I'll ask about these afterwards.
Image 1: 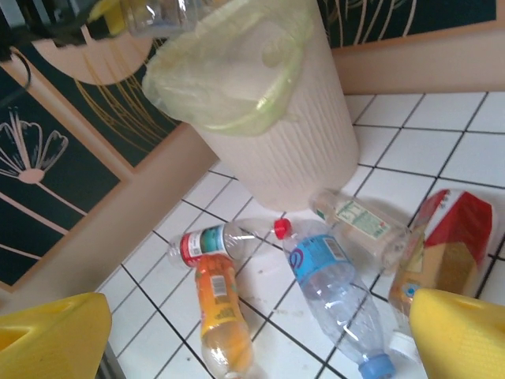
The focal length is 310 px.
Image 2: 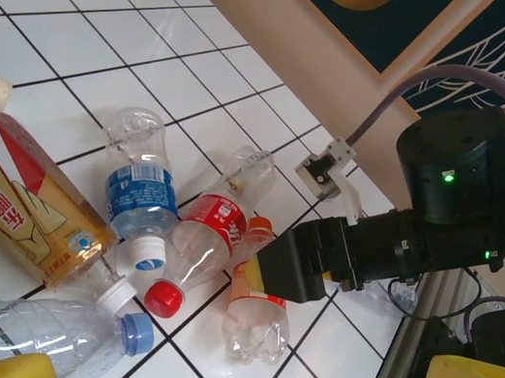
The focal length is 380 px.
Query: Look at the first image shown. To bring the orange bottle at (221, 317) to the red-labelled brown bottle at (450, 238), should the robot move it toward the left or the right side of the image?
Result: Right
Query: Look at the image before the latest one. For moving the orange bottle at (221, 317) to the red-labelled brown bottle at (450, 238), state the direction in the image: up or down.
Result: Up
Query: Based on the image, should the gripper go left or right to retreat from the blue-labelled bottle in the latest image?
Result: Right
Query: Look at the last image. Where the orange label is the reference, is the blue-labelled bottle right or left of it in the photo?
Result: Left
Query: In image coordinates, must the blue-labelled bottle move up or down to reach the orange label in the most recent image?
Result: Down
